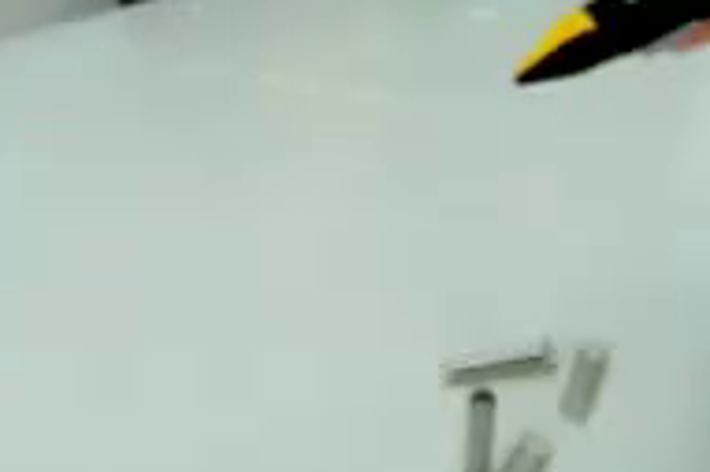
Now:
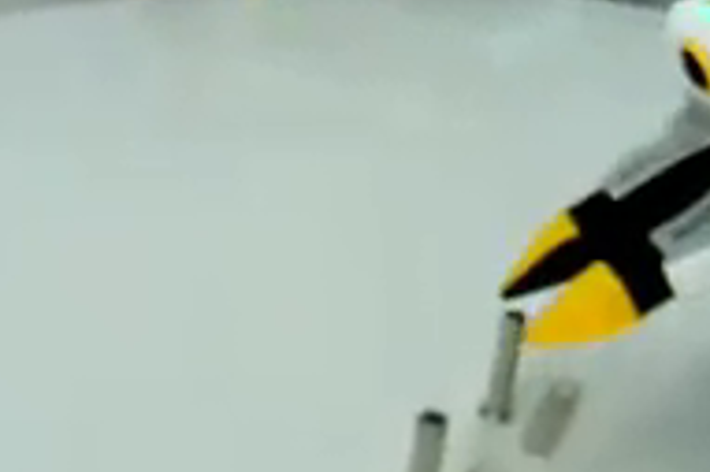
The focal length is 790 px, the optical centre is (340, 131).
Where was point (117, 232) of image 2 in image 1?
[145, 251]
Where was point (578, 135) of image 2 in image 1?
[571, 97]
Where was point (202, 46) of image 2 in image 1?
[193, 53]
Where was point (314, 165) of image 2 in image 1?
[323, 162]
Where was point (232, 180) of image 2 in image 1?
[246, 186]
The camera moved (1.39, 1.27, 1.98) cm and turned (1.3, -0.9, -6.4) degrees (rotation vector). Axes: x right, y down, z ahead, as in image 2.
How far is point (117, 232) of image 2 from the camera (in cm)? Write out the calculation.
Match in image 1: (145, 251)
Lens distortion: too large to triangulate
Depth by eye ≈ 50.8 cm
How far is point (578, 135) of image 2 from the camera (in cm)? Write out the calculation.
Match in image 1: (571, 97)
Lens distortion: too large to triangulate
Depth by eye ≈ 77.3 cm
